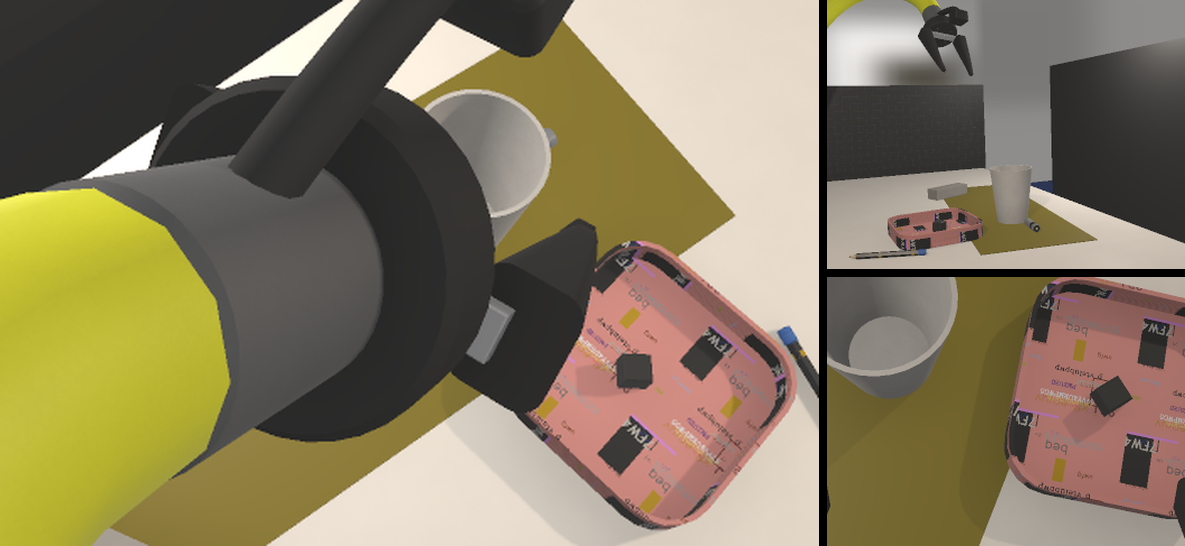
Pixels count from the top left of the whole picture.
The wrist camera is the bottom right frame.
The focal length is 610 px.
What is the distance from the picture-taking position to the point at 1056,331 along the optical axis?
0.441 metres

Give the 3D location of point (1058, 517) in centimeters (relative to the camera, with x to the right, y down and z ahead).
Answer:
(3.6, 7.2, 41.9)

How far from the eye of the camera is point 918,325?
0.426 m

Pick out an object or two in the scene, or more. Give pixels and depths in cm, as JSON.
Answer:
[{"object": "tray", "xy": [1162, 377], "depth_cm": 44.3}, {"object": "cup", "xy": [874, 304], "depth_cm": 40.9}, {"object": "block", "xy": [1110, 396], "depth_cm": 41.6}]

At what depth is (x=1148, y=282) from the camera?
1.516 feet

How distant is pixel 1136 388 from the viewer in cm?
43.9

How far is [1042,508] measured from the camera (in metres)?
0.419

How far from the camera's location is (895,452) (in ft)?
1.359

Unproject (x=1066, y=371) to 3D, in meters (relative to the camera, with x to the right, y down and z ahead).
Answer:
(0.043, -0.028, 0.436)

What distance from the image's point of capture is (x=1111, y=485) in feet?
1.387

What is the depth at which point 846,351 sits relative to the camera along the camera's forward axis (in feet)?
1.360
